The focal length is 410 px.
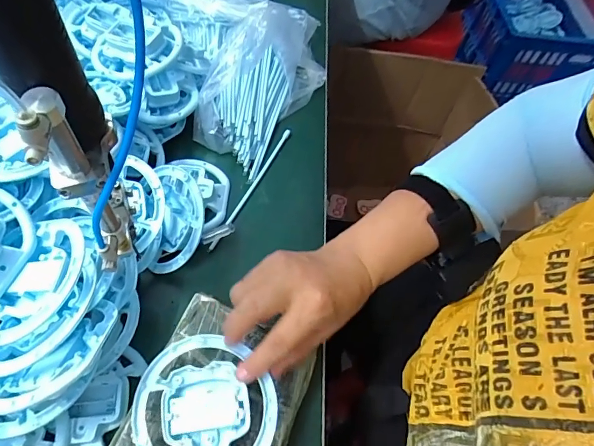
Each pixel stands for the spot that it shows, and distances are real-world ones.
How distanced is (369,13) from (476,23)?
0.947 metres

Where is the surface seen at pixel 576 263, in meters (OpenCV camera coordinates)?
(0.141, 0.020, 0.230)

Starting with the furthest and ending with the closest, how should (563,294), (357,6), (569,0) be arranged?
(569,0)
(357,6)
(563,294)

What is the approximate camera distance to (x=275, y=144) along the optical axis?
1.697 ft

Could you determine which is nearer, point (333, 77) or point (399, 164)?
point (333, 77)

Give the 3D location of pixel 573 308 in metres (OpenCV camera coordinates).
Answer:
(0.134, 0.042, 0.222)

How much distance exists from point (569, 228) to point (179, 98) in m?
0.387

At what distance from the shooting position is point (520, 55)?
1515mm

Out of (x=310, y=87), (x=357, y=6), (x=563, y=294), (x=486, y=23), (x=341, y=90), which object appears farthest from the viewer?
(x=486, y=23)

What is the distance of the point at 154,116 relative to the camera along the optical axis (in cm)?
44.5

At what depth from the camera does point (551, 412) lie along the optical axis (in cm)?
21.2

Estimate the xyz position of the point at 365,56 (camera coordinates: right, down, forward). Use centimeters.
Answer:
(17.1, -43.1, 108.2)

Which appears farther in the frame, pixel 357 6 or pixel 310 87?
pixel 357 6

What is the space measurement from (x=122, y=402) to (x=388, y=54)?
102.2 centimetres

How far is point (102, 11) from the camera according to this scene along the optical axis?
482 mm

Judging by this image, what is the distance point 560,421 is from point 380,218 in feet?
0.654

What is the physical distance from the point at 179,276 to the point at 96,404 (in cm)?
13.5

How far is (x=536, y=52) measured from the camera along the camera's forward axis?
1505 mm

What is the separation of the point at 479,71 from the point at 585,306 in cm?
104.9

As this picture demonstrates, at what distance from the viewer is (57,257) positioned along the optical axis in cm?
30.1

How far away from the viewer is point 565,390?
211 millimetres

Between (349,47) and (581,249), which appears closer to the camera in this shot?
(581,249)

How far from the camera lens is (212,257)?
0.419 meters
